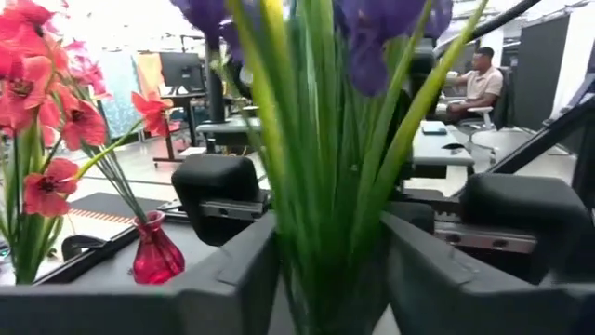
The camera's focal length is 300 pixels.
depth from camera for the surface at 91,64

38.3 cm

